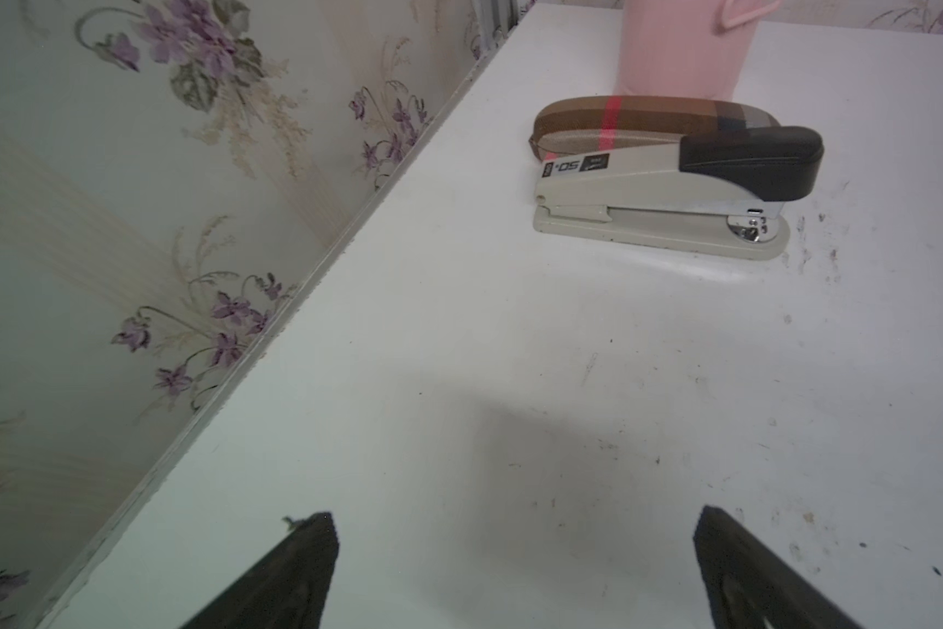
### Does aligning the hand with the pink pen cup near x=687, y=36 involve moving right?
Yes

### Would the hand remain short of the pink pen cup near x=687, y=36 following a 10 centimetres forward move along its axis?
Yes

